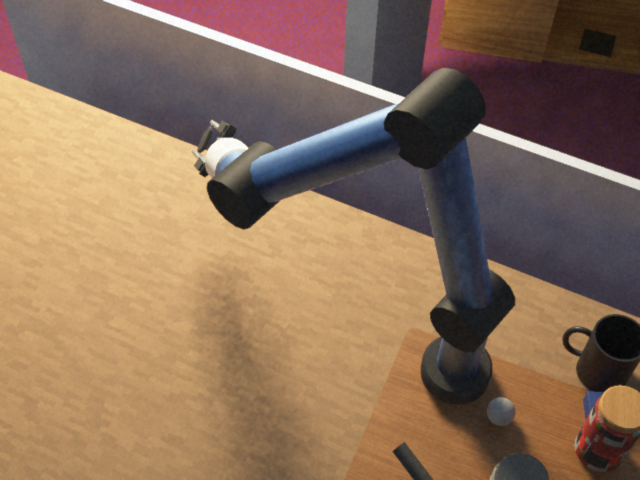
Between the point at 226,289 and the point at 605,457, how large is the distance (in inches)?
25.67

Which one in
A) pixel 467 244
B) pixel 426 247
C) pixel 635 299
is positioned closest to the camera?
pixel 467 244

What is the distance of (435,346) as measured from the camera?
1.499 metres

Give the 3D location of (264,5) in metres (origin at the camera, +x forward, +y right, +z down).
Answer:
(3.037, -0.177, -0.746)

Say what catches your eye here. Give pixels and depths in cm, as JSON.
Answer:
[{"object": "jar", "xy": [610, 429], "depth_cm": 131.5}]

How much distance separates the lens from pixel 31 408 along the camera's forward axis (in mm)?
1466

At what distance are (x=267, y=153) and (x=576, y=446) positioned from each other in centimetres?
63.7

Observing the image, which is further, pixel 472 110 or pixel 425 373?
pixel 425 373

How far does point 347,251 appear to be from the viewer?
1.645 meters

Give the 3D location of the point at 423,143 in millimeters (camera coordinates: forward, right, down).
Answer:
(1103, 120, -112)

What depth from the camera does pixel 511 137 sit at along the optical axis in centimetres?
162.7

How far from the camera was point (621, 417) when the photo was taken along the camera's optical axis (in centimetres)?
130.7

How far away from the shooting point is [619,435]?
131.2 centimetres

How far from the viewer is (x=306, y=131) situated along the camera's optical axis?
6.037ft

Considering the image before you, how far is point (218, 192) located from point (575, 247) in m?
0.763

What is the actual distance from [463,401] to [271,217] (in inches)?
18.66

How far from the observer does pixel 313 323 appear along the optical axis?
1561mm

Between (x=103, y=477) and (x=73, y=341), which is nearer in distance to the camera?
(x=103, y=477)
